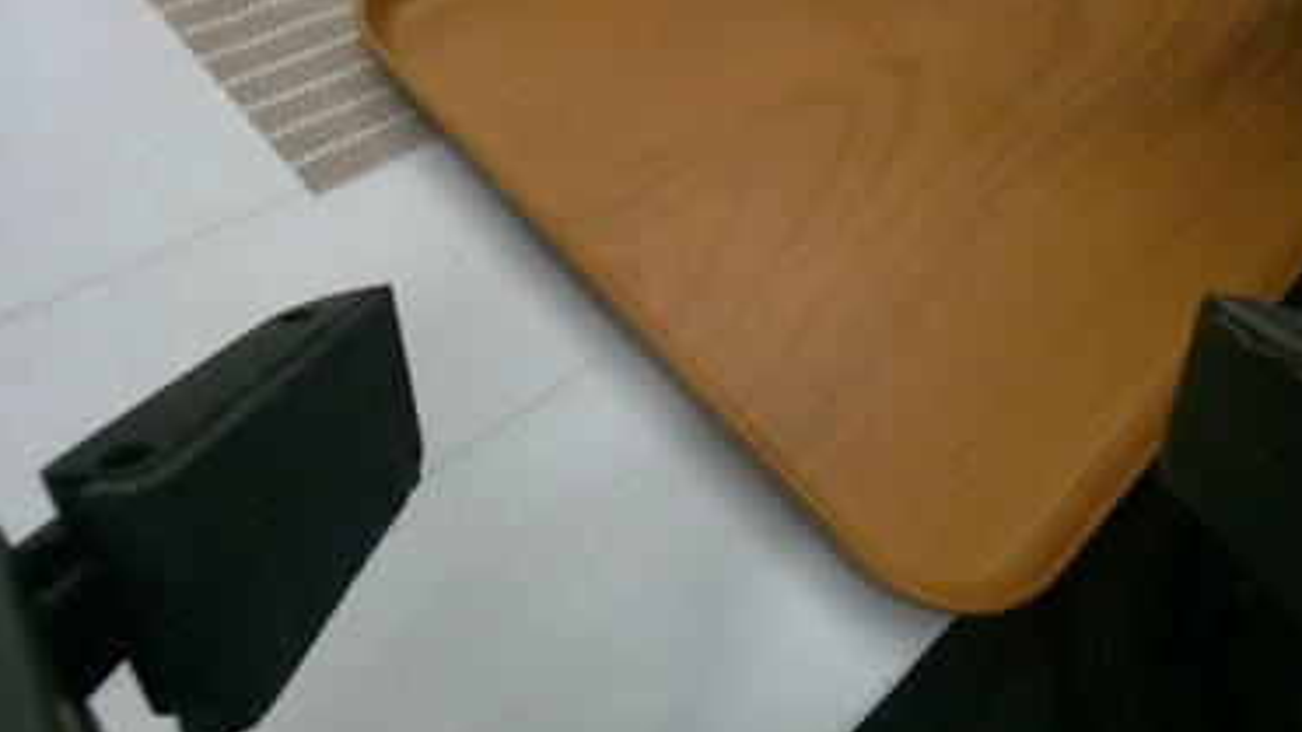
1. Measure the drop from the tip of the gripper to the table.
I'd estimate 8.4cm.
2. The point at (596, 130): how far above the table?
It's 0.0cm up.
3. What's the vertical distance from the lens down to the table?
It's 17.4cm up.
